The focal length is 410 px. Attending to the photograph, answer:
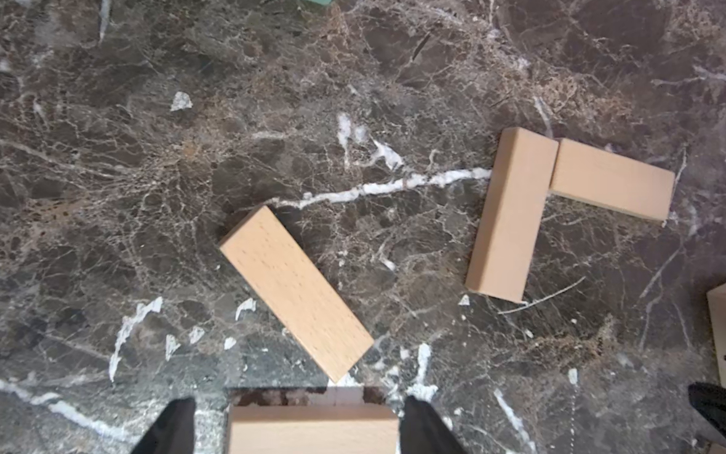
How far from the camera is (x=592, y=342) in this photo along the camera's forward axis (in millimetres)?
299

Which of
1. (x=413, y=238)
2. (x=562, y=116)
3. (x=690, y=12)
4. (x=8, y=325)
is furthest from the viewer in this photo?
(x=690, y=12)

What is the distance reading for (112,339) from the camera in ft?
0.614

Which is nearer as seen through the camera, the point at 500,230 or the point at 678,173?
the point at 500,230

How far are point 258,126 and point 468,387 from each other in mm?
188

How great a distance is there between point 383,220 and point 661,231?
7.91 inches

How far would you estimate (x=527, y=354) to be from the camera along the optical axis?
28.1cm

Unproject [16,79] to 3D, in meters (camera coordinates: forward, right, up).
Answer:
(0.158, -0.153, 0.061)

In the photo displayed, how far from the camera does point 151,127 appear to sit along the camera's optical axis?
0.182 m

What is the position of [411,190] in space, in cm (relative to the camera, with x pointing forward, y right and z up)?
(23.8, 2.5, 2.0)

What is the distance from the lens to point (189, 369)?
0.203m

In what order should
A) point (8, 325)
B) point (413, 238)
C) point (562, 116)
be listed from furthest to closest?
point (562, 116) > point (413, 238) > point (8, 325)

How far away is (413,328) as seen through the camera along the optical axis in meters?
0.249

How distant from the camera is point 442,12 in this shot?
23.2 cm

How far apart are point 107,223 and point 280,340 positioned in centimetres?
10.3

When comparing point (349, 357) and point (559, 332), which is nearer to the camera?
point (349, 357)

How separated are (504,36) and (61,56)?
23.5 cm

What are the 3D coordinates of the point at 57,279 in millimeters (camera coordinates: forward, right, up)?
(174, -141, -23)

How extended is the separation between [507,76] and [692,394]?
0.230 metres

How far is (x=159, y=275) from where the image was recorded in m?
0.192

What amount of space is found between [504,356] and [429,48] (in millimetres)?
177

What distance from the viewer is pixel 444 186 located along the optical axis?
0.806 ft
